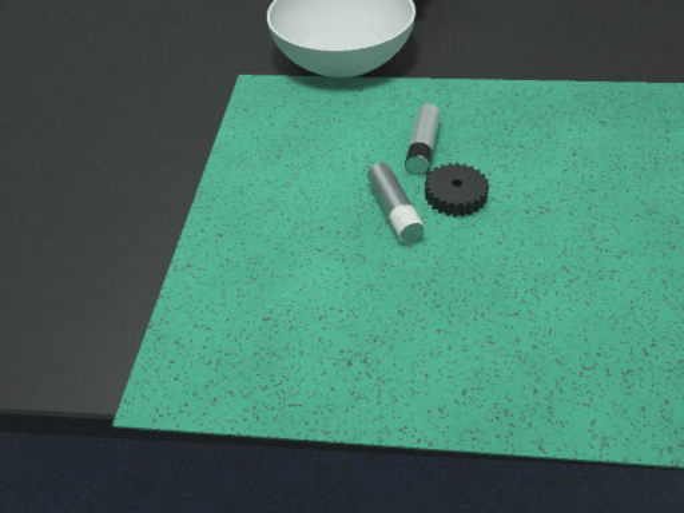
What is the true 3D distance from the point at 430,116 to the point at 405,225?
approx. 4.6 inches

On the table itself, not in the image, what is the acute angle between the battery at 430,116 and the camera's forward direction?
approx. 16 degrees

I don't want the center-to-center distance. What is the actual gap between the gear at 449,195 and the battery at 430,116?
approx. 0.2 inches

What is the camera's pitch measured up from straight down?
approx. 42 degrees

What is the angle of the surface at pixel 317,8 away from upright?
approx. 33 degrees

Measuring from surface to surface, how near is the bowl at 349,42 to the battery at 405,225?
approx. 4.6 inches

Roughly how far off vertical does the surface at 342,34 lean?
approx. 88 degrees

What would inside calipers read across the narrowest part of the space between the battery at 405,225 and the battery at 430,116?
approx. 0.5 inches

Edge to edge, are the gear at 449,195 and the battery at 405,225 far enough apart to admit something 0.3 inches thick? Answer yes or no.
yes

